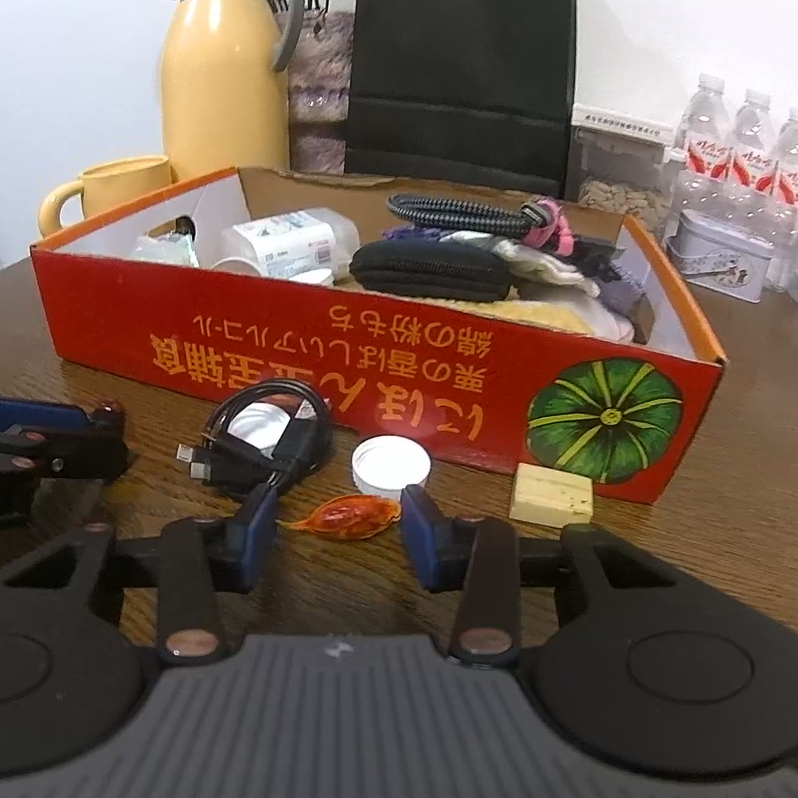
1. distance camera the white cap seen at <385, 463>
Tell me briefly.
I'd estimate 18.9 cm.
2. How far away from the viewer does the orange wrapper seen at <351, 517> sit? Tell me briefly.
16.9 cm, roughly.
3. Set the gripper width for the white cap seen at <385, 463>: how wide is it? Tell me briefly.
Best guess: 3.0 cm.
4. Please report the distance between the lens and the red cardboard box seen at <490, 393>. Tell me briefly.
About 17.5 cm.
